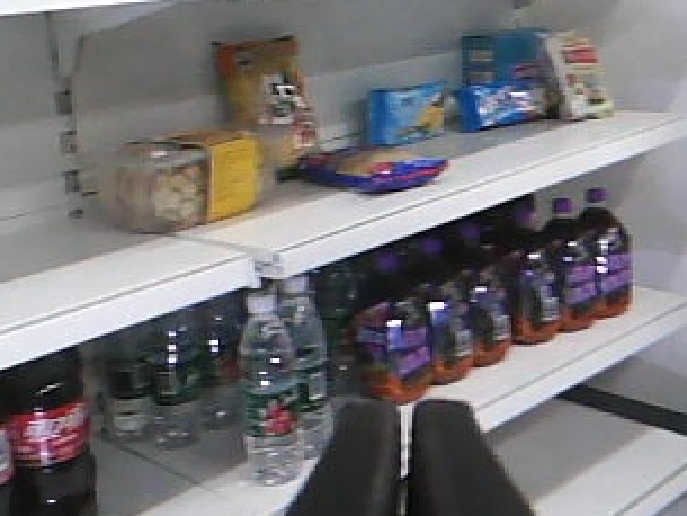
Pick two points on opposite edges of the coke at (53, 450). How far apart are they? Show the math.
Actual size ≈ 7.2 cm
Endpoints: (14, 454), (88, 447)
Apparent size = sqrt((88 - 14)^2 + (454 - 447)^2) = 74 px
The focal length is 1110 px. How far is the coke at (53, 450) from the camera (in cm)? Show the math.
Depth = focal length * actual size / apparent size = 1110 * 7.2 / 74 = 108.0 cm
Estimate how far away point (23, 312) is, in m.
1.02
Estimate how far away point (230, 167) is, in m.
1.29
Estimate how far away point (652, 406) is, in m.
2.17
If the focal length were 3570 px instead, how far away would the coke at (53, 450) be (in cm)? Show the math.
Depth = focal length * actual size / apparent size = 3570 * 7.2 / 74 = 347.4 cm
